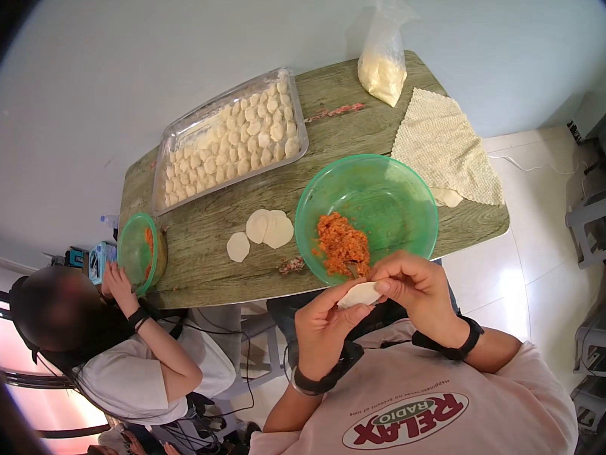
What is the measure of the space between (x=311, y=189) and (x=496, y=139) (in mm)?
1362

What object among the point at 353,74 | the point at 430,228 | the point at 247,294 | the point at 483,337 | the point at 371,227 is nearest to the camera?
the point at 483,337

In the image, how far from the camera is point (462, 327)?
0.675ft

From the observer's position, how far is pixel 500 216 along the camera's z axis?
0.349m

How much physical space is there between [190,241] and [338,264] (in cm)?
39.5

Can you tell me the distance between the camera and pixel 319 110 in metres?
0.532

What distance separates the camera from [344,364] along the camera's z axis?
277mm

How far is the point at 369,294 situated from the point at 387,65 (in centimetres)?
52.3

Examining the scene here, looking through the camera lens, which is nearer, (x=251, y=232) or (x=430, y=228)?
(x=430, y=228)

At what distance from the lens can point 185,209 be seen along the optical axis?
58.5 centimetres

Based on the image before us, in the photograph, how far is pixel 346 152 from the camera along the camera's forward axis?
0.482 metres

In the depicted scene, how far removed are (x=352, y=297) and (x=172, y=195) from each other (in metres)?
0.566

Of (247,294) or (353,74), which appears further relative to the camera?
(353,74)

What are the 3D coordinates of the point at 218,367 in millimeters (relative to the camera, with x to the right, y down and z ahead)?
(-265, 425, 581)

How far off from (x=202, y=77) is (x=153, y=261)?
1.939 feet

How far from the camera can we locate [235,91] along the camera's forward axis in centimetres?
61.7

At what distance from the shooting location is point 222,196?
1.813 feet

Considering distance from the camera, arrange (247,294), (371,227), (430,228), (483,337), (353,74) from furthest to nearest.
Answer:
(353,74) → (247,294) → (371,227) → (430,228) → (483,337)

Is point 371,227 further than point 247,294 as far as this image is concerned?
No

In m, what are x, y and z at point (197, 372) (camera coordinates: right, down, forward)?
(-0.259, 0.345, 0.437)

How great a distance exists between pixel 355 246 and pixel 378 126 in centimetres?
28.0

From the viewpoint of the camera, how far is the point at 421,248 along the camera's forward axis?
340 millimetres

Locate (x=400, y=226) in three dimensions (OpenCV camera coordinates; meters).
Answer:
(0.183, -0.002, 0.410)
